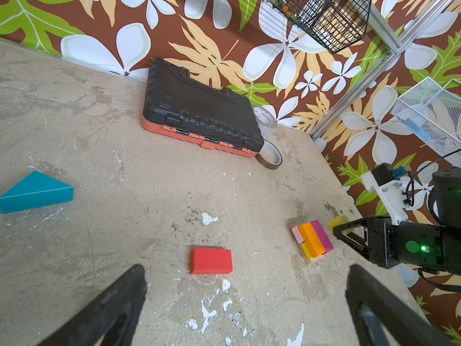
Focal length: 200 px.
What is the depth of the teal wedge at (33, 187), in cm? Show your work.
Actual size ≈ 3.7 cm
Edges: (31, 173), (38, 207)
Size in pixels = √((38 − 31)² + (207 − 173)²) = 35 px
Depth = focal length × actual size ÷ size in pixels = 200 × 3.7 ÷ 35 = 21.1 cm
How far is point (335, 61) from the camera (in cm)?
66.6
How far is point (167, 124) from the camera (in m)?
0.38
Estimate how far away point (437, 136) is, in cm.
51.3
